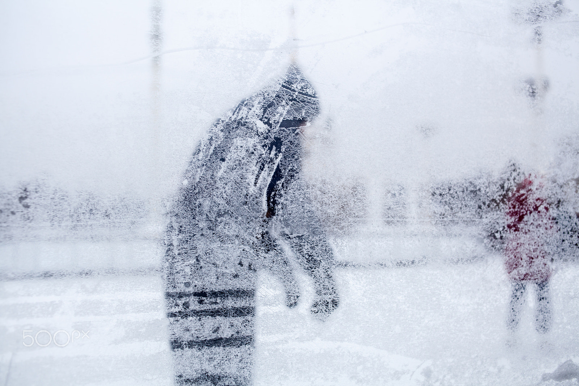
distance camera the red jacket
2.44 m
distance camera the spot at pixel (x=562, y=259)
2.46 m
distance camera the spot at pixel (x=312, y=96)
2.46 m
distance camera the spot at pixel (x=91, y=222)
2.28 m
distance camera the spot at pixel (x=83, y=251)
2.27 m
